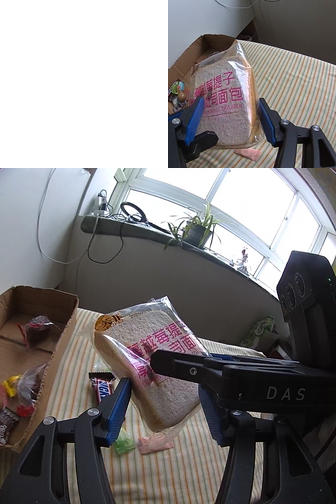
(1) How far is the striped bed at (311, 87) from point (285, 120)? No need to be exact. Don't use digits.
Solution: Seventeen centimetres
(2) Work out how far the striped bed at (311, 87) is from the camera's viewpoint. No need to be exact. Don't use digits.
Solution: Twenty-two centimetres
(3) What's the range from the camera to point (237, 166)? No need to be exact. Don't use digits.
Solution: Seventeen centimetres
(4) what is distance of point (285, 120) to the camera
No need to be exact. Don't use digits.
Solution: Nine centimetres
(5) Checking: how far is point (323, 68) from my camera right now? No need to be exact. Don't use digits.
Solution: Twenty-three centimetres
(6) Please determine whether point (192, 46) is closer to the camera than point (299, 123). Write 1 for yes and 0 for no.
Solution: 0
(7) Give me the range from the camera to point (288, 43). No need to be exact. Don't use digits.
Solution: Seventy centimetres
